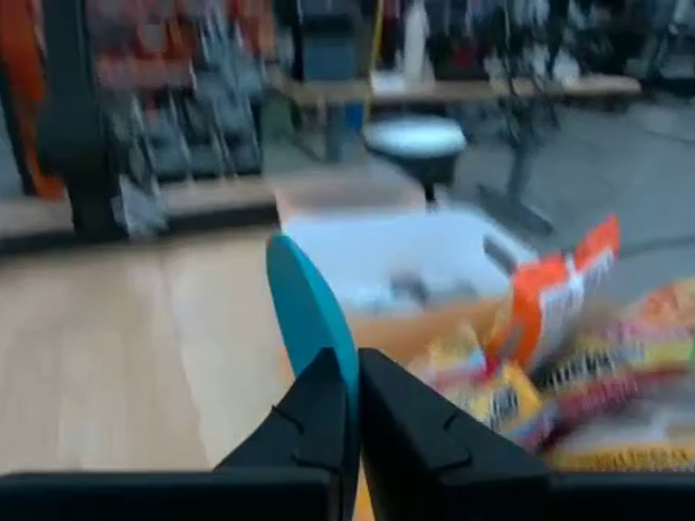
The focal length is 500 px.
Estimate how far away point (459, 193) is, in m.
3.15
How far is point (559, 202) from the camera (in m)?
3.00
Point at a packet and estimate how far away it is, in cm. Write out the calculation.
Pixel: (553, 284)
Edges: (521, 266), (583, 306)
Span in the image = sqrt((583 - 521)**2 + (306 - 266)**2) = 74 px
True span ~ 4.5 cm
Depth = focal length * true span / span in the image = 500 * 4.5 / 74 = 30.4 cm
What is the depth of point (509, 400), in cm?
26.7
